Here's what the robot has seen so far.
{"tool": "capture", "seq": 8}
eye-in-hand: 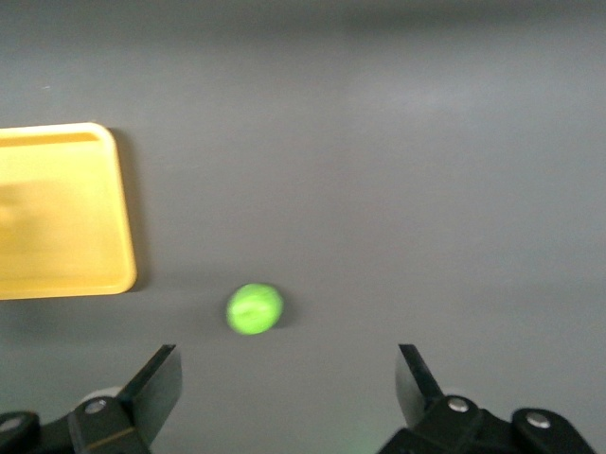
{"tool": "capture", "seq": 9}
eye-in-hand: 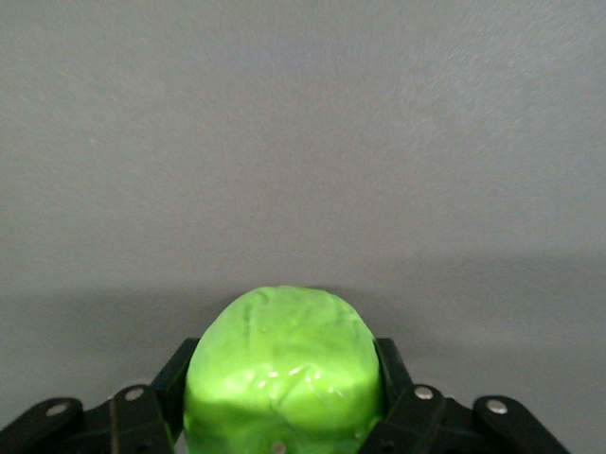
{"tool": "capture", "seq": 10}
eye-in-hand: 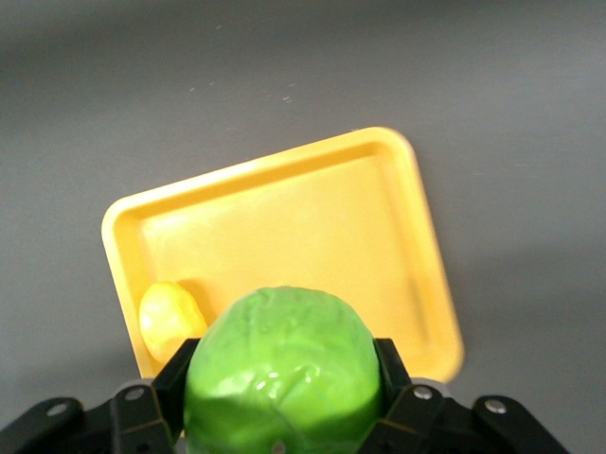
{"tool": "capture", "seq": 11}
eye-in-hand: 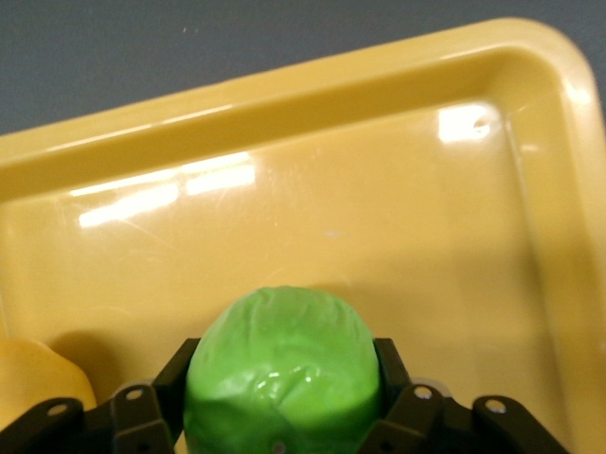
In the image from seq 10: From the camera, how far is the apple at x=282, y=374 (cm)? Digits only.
11
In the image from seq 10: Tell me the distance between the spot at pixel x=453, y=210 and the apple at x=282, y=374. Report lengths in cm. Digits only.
32
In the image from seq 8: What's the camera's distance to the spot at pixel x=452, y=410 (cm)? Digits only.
10
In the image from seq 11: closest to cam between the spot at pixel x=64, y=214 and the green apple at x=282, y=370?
green apple at x=282, y=370
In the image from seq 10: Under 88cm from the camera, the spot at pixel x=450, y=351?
Yes.
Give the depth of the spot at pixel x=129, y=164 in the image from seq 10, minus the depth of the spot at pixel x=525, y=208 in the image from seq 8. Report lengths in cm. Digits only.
-16
